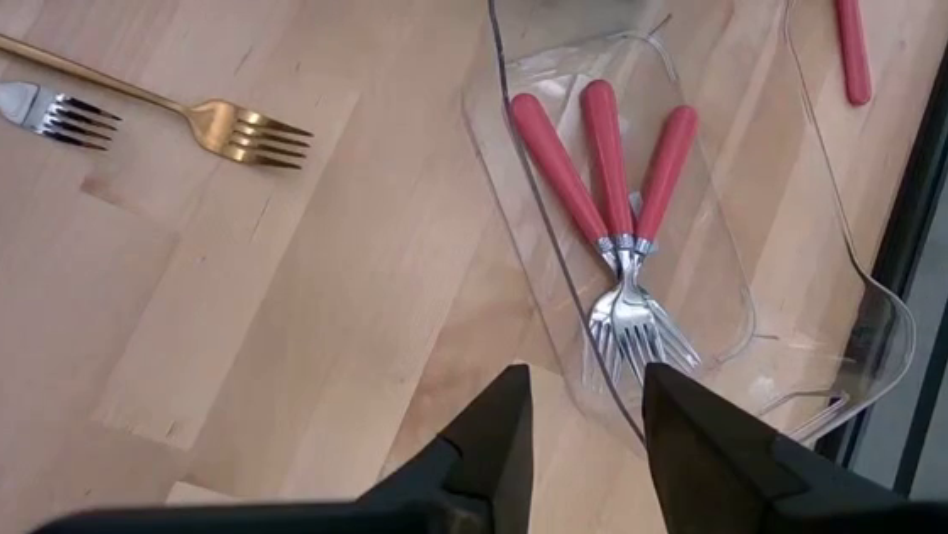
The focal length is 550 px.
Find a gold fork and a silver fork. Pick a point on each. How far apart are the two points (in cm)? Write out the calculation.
Gold fork: at (236, 133), depth ≈ 27.8 cm
Silver fork: at (55, 116), depth ≈ 25.5 cm
Difference across the image ≈ 7.3 cm
Depth difference = 27.8 − 25.5 = 2.3 cm
Total distance = √(difference across the image² + depth difference²) = √(7.3² + 2.3²) = 7.7 cm
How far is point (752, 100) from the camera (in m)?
0.385
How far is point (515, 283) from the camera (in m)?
0.330
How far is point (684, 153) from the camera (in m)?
0.357
